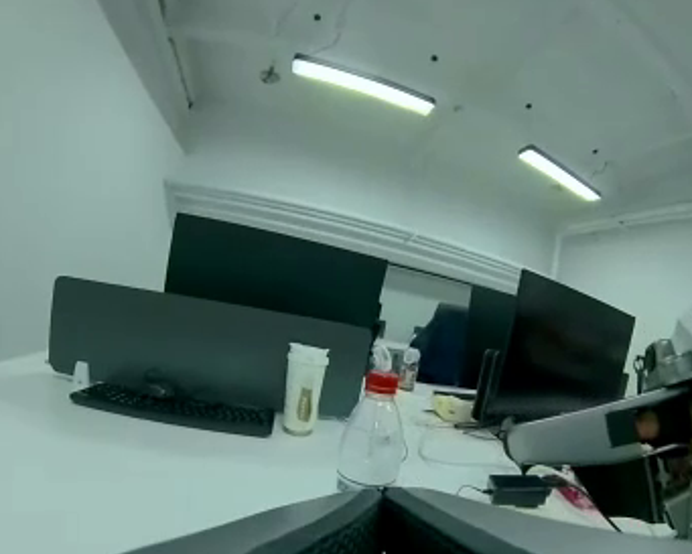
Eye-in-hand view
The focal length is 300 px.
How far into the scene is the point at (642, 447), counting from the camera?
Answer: It's about 101 mm away.
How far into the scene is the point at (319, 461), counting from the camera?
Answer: It's about 503 mm away.
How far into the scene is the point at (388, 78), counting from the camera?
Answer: It's about 2918 mm away.
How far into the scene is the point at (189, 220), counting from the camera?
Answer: It's about 817 mm away.
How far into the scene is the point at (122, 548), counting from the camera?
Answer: It's about 205 mm away.
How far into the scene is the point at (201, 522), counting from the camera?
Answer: It's about 282 mm away.
